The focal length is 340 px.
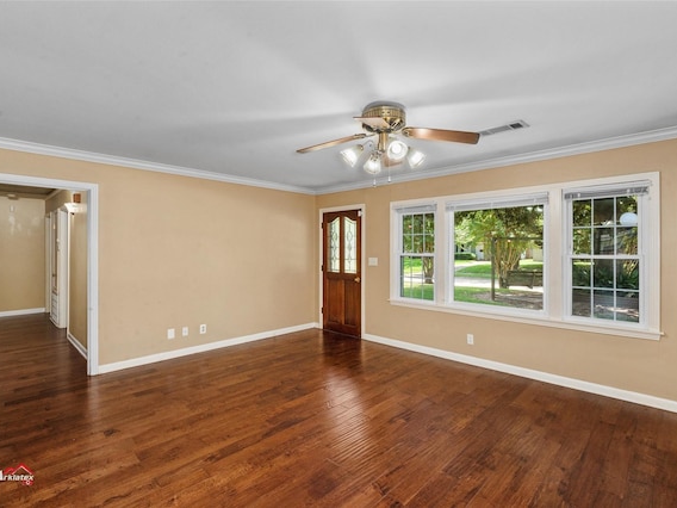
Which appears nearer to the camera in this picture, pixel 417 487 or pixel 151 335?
pixel 417 487

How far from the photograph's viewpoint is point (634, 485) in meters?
2.08

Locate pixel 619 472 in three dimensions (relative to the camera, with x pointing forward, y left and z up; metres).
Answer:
(2.21, -1.86, -1.45)

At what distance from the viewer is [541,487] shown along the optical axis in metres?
2.09

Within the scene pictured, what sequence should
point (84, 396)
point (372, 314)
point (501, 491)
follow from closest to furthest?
point (501, 491), point (84, 396), point (372, 314)

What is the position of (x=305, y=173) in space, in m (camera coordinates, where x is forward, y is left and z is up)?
(4.88, 0.45, 1.13)

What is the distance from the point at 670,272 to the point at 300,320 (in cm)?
493

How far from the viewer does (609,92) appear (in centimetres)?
232

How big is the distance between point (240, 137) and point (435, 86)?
1.95 m

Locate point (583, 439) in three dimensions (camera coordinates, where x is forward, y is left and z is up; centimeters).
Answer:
(260, -190, -144)

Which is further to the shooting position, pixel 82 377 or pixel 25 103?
pixel 82 377

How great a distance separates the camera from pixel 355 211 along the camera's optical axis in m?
5.68

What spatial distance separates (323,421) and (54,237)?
6891mm

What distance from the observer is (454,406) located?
3.19 metres

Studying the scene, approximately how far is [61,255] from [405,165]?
6.10 m

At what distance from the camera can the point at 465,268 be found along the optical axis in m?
4.55

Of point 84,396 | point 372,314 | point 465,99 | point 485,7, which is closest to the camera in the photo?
point 485,7

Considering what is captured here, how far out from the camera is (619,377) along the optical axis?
3276mm

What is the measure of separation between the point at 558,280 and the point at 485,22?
2999mm

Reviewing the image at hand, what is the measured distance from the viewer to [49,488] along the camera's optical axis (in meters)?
2.15

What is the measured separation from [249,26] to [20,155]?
133 inches

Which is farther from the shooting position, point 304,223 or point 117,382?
point 304,223

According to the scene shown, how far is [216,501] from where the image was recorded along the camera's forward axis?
2021 millimetres
